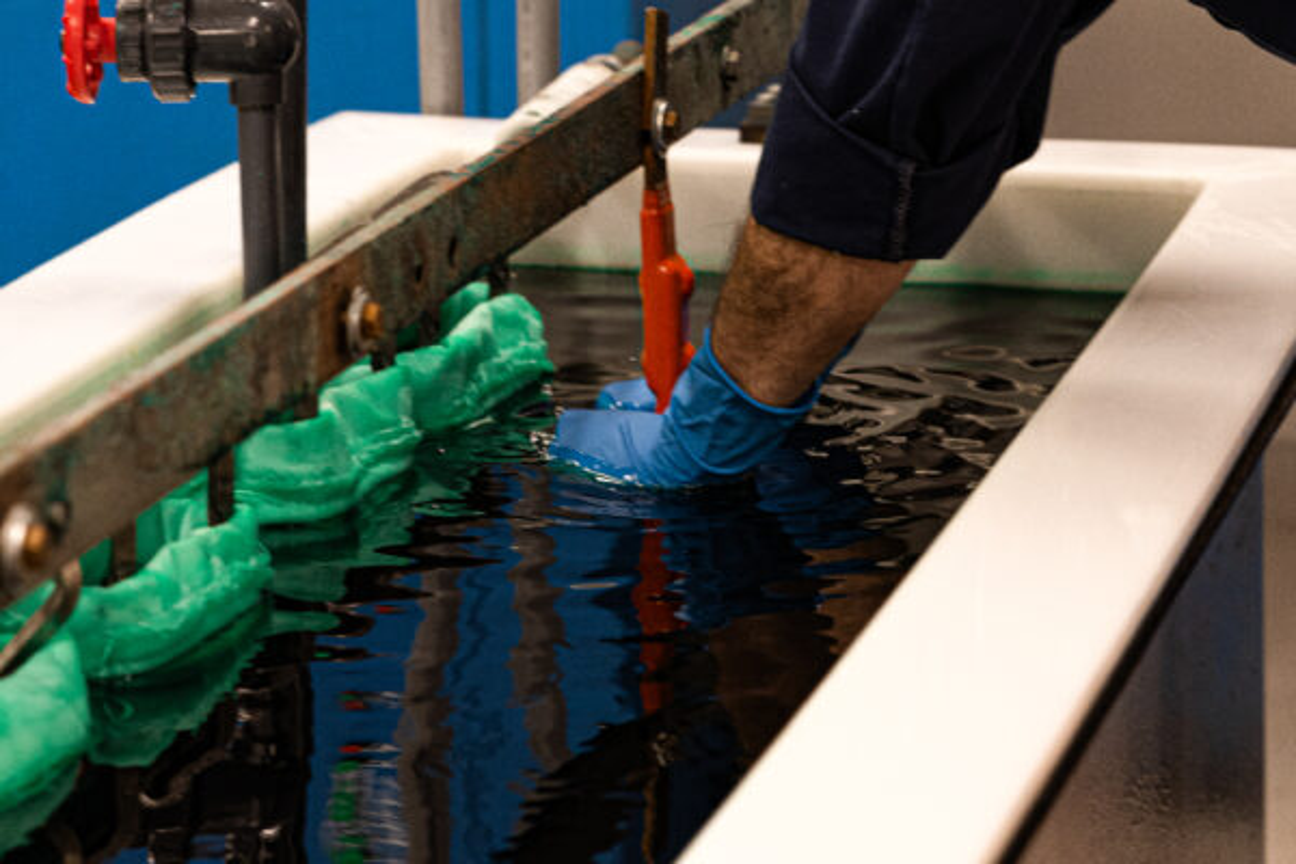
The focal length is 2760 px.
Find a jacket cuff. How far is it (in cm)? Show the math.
Location: (867, 186)
Edge pixels: (759, 169), (983, 204)
Size in pixels = √((983 - 759)² + (204 - 169)²) = 227 px
Physical size ≈ 13.7 cm
Depth = focal length × physical size / size in pixels = 2760 × 13.7 / 227 = 166.6 cm
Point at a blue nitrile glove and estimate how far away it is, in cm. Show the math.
Location: (681, 433)
Edge pixels: (549, 454), (808, 409)
Size in pixels = √((808 - 549)² + (454 - 409)²) = 263 px
Physical size ≈ 18.2 cm
Depth = focal length × physical size / size in pixels = 2760 × 18.2 / 263 = 191.0 cm
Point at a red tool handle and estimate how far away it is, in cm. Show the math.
Location: (664, 299)
Edge pixels: (657, 189), (668, 405)
Size in pixels = √((668 - 657)² + (405 - 189)²) = 216 px
Physical size ≈ 15.6 cm
Depth = focal length × physical size / size in pixels = 2760 × 15.6 / 216 = 199.3 cm
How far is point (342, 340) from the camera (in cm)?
158.3
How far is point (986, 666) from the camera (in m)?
1.316
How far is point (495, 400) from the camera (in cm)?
204.4
